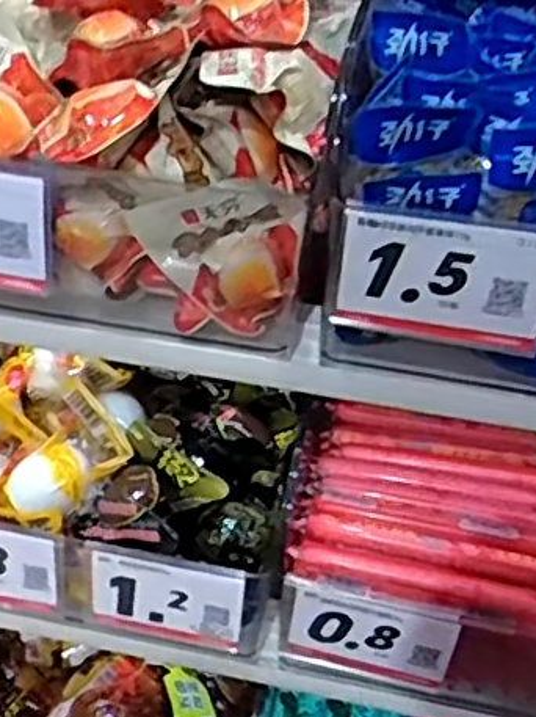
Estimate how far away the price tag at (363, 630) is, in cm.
56.8
